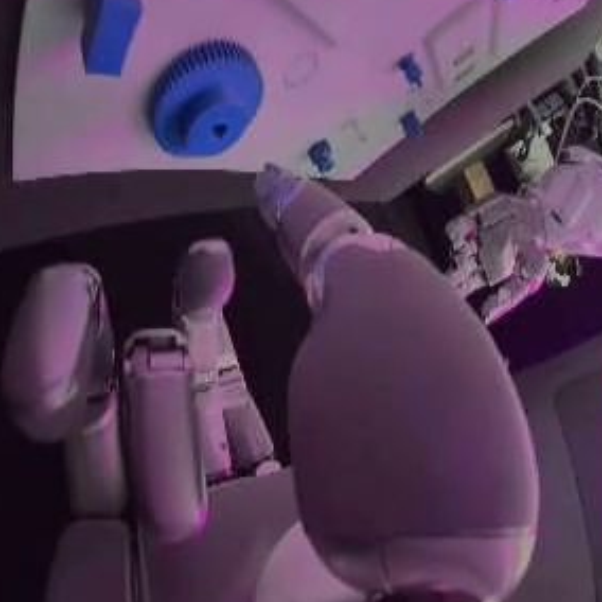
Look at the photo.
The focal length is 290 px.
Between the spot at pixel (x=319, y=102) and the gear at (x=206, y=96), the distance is 10.7 cm.
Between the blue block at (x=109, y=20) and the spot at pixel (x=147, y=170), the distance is 11.7 cm.
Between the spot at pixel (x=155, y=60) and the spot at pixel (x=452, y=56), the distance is 23.6 cm.
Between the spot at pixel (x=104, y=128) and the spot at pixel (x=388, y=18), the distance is 17.0 cm.
